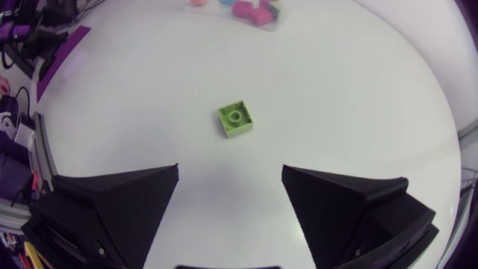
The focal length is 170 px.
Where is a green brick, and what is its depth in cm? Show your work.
Pixel: (234, 116)
Opposite edges: (222, 124), (249, 113)
Size in the image = sqrt((249 - 222)**2 + (124 - 113)**2) = 29 px
Physical size ~ 3.5 cm
Depth = focal length * physical size / size in the image = 170 * 3.5 / 29 = 20.5 cm
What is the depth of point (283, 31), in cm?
26.8
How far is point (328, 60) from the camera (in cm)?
23.8
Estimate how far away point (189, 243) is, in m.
0.158
